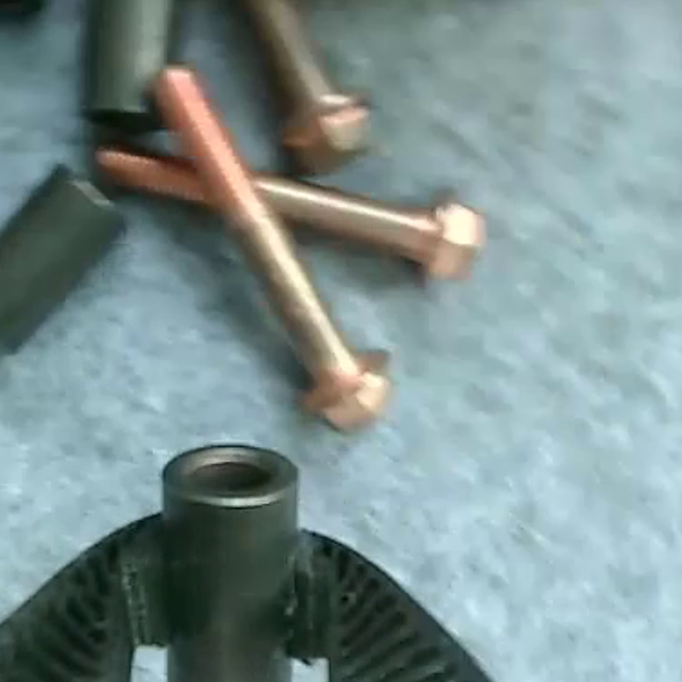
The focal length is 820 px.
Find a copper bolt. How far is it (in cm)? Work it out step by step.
Position in the image: (353, 388)
Opposite edges: (156, 100), (372, 420)
Size in the image = sqrt((372 - 156)^2 + (420 - 100)^2) = 386 px
Physical size ≈ 7.1 cm
Depth = focal length * physical size / size in the image = 820 * 7.1 / 386 = 15.1 cm
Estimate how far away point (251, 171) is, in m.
0.158
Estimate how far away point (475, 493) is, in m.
0.174
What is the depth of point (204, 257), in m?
0.165
